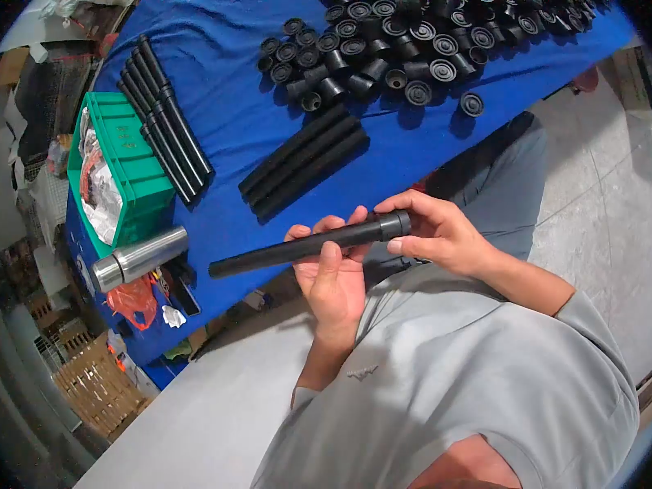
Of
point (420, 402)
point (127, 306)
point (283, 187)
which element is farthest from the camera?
point (127, 306)

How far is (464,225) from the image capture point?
0.771 feet

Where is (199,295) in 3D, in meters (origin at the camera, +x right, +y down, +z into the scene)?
(-0.320, 0.130, 0.565)

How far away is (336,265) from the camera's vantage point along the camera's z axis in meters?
0.266

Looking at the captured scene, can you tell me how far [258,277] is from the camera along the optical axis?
22.00 inches

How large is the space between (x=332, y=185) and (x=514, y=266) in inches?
11.08

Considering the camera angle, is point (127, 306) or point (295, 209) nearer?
point (295, 209)

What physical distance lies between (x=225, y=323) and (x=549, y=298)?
59.26 inches

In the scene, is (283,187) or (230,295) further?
(230,295)

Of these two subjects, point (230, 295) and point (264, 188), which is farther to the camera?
point (230, 295)

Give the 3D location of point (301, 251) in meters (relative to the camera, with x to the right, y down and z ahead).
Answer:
(-0.029, 0.008, 0.292)

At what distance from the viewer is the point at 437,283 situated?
33.1 cm

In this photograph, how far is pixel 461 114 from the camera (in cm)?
27.5

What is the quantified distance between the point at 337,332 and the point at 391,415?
5.28 inches

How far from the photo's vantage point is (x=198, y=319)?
0.608m

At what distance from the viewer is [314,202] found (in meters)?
0.392

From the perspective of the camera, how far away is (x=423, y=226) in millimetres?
284

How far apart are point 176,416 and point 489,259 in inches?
39.35

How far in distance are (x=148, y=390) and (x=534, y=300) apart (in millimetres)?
1905

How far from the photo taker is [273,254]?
294mm

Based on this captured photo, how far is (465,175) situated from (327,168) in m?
0.278

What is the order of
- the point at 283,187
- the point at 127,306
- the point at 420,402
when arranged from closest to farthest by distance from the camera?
the point at 420,402 < the point at 283,187 < the point at 127,306

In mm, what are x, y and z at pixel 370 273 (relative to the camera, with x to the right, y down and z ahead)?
(86, 56, 481)
